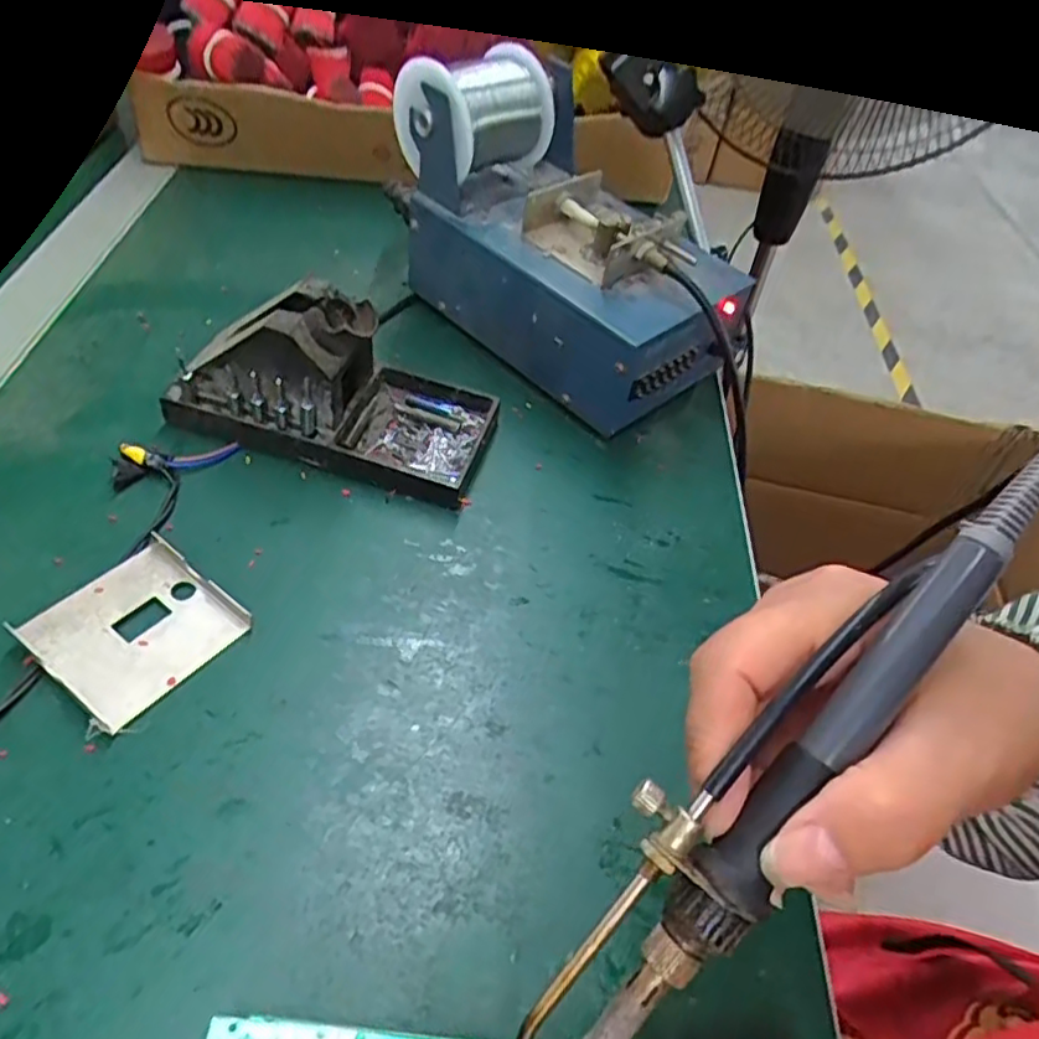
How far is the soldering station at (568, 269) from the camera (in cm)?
45.3
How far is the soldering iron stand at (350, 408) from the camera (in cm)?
38.7
